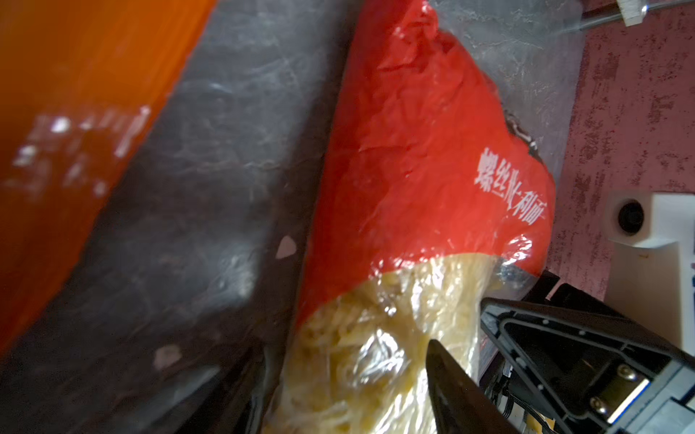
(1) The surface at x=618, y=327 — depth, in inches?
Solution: Maybe 5.0 in.
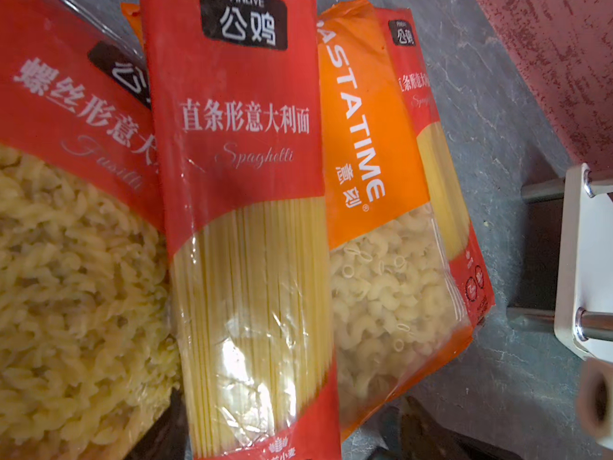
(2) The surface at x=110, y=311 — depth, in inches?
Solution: Maybe 4.9 in.
